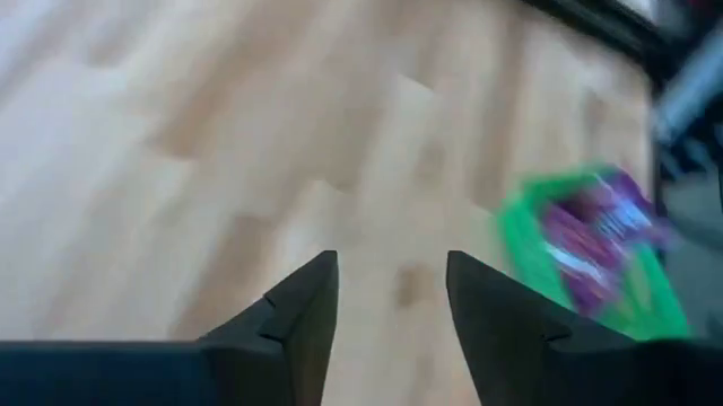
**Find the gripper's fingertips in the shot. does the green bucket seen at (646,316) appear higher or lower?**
Lower.

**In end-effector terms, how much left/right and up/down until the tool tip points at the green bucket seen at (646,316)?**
231 mm right, then 138 mm down.

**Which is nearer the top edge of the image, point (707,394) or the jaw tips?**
The jaw tips.

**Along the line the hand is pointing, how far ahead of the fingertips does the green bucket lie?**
About 163 mm.

